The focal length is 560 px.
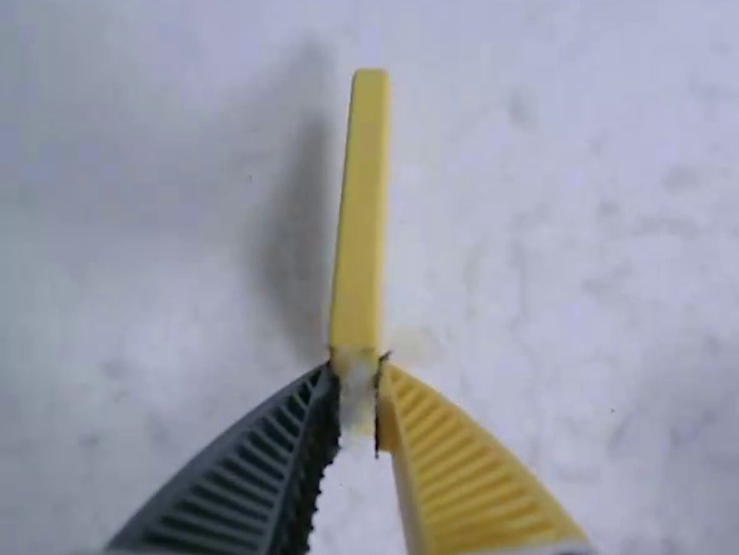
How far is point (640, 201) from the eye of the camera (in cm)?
15.8

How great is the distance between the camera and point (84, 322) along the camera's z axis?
0.567 feet

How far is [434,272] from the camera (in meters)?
0.166

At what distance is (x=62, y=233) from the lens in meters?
0.164

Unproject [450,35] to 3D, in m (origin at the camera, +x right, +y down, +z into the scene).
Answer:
(0.021, -0.062, 0.146)

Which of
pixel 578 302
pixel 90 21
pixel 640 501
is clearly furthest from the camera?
pixel 640 501

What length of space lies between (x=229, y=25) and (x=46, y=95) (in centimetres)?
5.3

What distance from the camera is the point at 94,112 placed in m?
0.153

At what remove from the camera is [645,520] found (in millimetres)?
192

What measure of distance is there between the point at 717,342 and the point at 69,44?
0.201 metres

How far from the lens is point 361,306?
115 mm

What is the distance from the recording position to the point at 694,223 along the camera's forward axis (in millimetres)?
160

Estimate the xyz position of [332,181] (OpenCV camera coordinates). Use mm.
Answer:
(-10, -27, 158)

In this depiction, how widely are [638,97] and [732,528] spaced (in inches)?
5.96

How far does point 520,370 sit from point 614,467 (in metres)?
0.049

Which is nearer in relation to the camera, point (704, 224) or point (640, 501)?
point (704, 224)

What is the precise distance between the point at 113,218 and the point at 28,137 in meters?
0.030

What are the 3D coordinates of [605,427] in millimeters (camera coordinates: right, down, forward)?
(76, 48, 181)

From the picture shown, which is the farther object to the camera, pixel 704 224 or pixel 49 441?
pixel 49 441

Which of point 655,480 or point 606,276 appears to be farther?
point 655,480

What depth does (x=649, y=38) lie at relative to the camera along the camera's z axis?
0.145m

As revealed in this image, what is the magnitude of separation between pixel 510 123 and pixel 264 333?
93mm

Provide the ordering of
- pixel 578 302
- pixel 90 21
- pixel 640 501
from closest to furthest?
pixel 90 21
pixel 578 302
pixel 640 501
